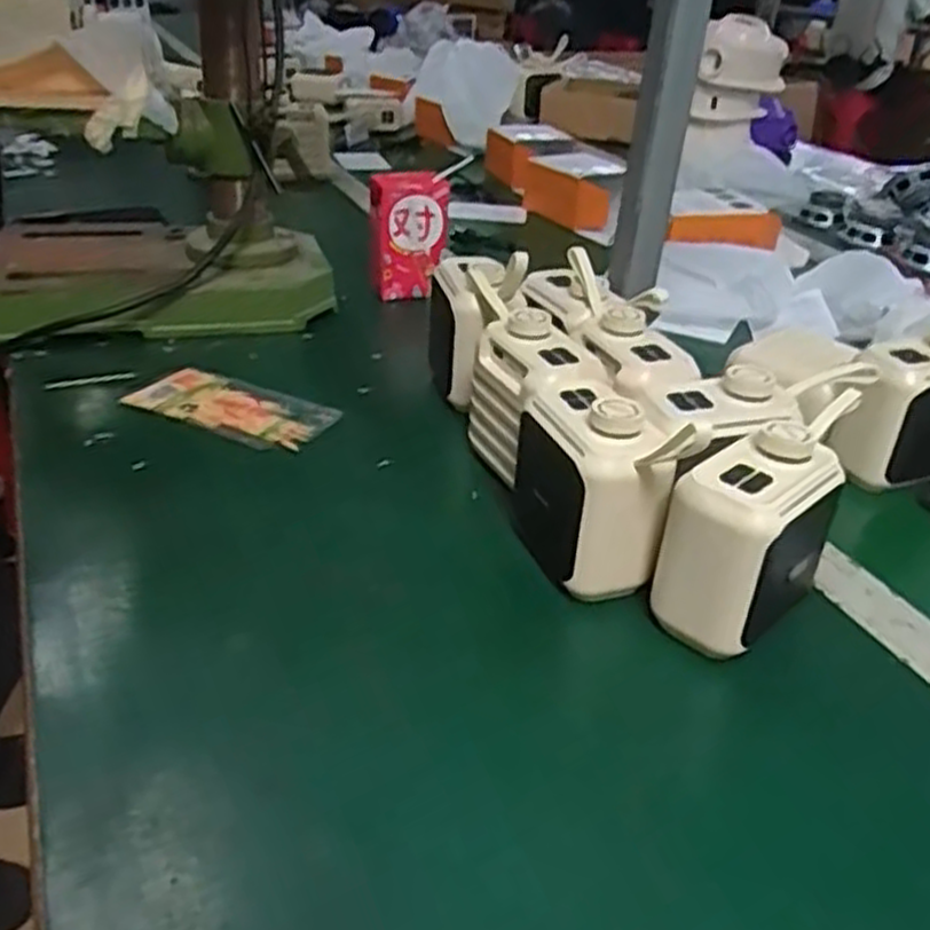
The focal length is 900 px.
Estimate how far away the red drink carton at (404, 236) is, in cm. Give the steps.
Edge pixels: (409, 171), (409, 299)
Real span: about 11.9 cm
Span in pixels = 299 - 171 = 128 px
Depth = focal length * real span / span in pixels = 900 * 11.9 / 128 = 83.7 cm
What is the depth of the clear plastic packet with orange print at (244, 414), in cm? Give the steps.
Edge pixels: (119, 400), (341, 417)
Real span: about 15.4 cm
Span in pixels = sqrt((341 - 119)^2 + (417 - 400)^2) = 223 px
Depth = focal length * real span / span in pixels = 900 * 15.4 / 223 = 62.2 cm
